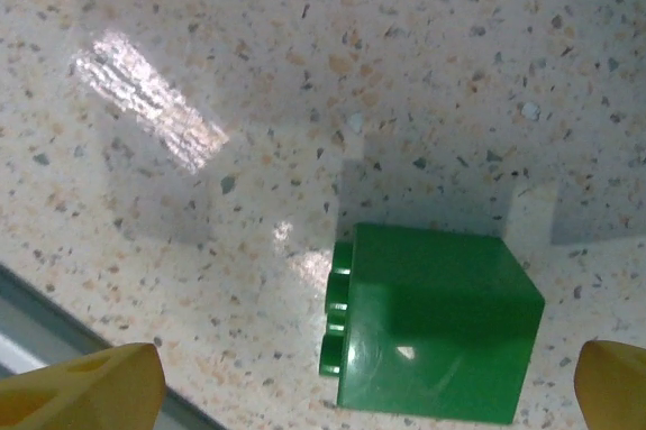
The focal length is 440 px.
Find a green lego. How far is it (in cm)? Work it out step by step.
Pixel: (433, 312)
Edges: (326, 312), (535, 335)
Span in pixels = √((535 - 326)² + (335 - 312)²) = 210 px
Physical span ≈ 4.2 cm
Distance from the camera = focal length × physical span / span in pixels = 440 × 4.2 / 210 = 8.8 cm
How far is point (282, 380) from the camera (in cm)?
13.0
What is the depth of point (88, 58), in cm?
10.3
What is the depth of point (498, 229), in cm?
11.3
